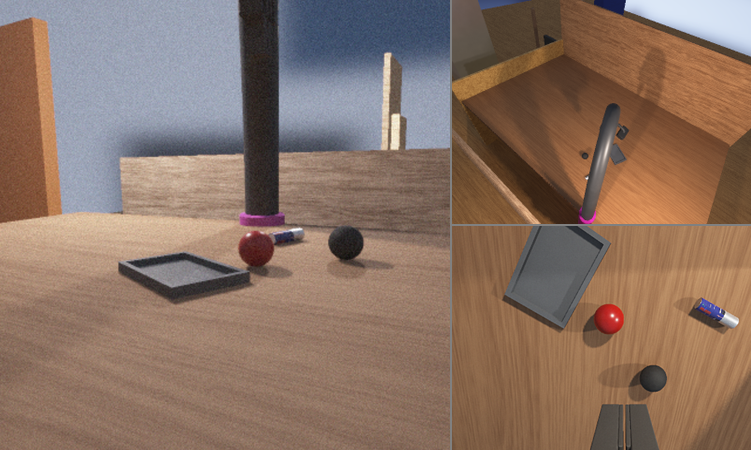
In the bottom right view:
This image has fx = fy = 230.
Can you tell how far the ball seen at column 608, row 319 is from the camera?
I'd say 0.301 m.

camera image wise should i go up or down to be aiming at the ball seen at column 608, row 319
Up from the camera's view.

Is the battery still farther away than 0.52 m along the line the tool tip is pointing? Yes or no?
no

